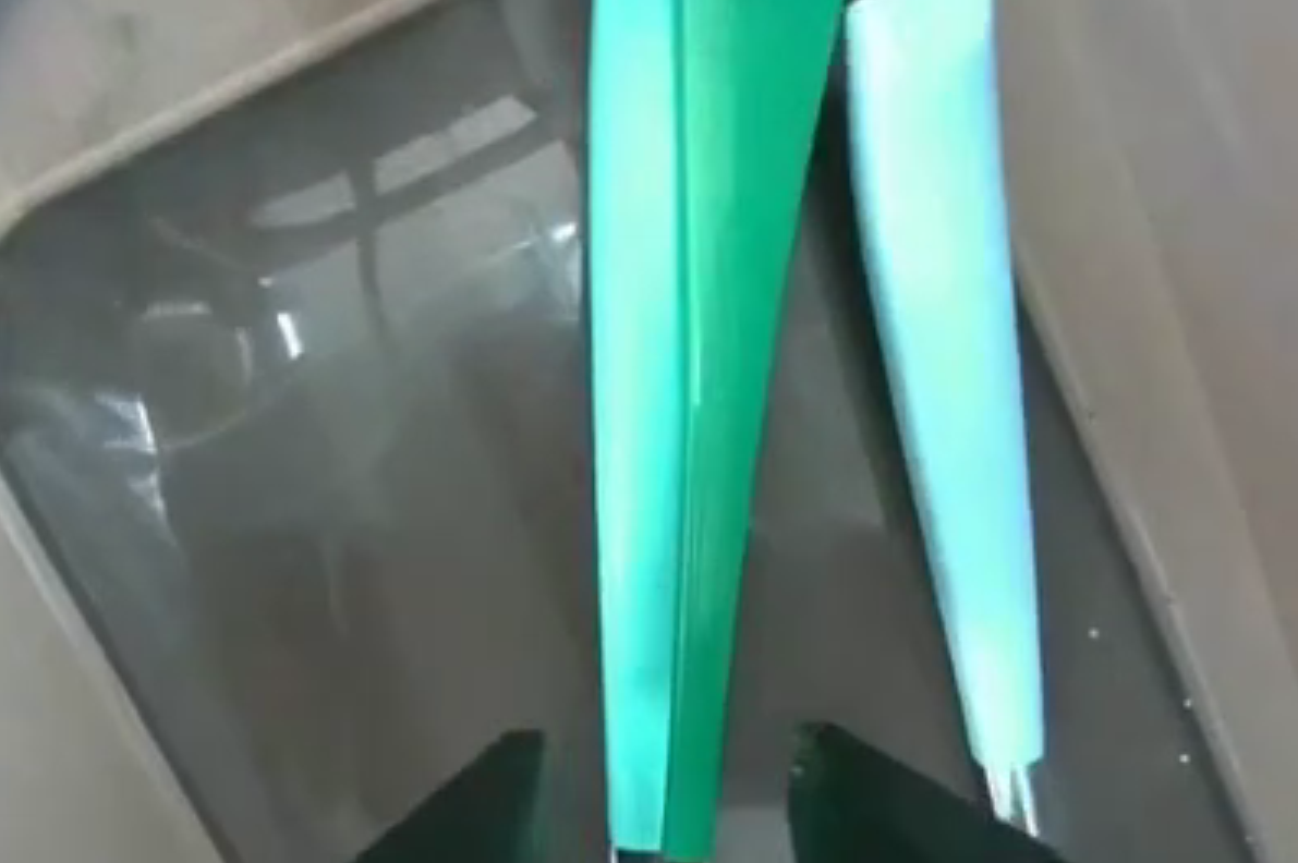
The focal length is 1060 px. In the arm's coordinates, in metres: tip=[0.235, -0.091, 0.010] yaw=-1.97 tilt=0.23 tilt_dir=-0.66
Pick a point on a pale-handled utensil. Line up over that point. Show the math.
Pale-handled utensil: pixel (953, 377)
Spot straight below the gripper: (672, 769)
Gap right in the picture ≈ 0.033 m
Gap up in the picture ≈ 0.040 m
Picture right, in the arm's axes = (cos(yaw), sin(yaw)) = (cos(-1.97), sin(-1.97)) = (-0.389, -0.921)
Picture up, in the arm's axes = (-sin(yaw), cos(yaw)) = (0.921, -0.389)
Move = gap right · picture right + gap up · picture up = 0.033 · (-0.389, -0.921) + 0.040 · (0.921, -0.389) = (0.024, -0.046) m
Goal = tip + move = (0.235, -0.091) + (0.024, -0.046) = (0.259, -0.137) m
Length of the move = √(0.024² + (-0.046)²) = 0.052 m
Lined up to begin with (within 0.02 m)? 0.052 ≥ 0.02, so no
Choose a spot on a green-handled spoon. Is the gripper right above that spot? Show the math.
Green-handled spoon: pixel (737, 380)
Spot straight below the gripper: (672, 769)
Gap right in the picture ≈ 0.006 m
Gap up in the picture ≈ 0.039 m
Picture right, in the arm's axes = (cos(yaw), sin(yaw)) = (cos(-1.97), sin(-1.97)) = (-0.389, -0.921)
Picture up, in the arm's axes = (-sin(yaw), cos(yaw)) = (0.921, -0.389)
Move = gap right · picture right + gap up · picture up = 0.006 · (-0.389, -0.921) + 0.039 · (0.921, -0.389) = (0.034, -0.021) m
Goal = tip + move = (0.235, -0.091) + (0.034, -0.021) = (0.269, -0.112) m
Length of the move = √(0.034² + (-0.021)²) = 0.040 m
Lined up (within 0.02 m)? 0.040 ≥ 0.02, so no
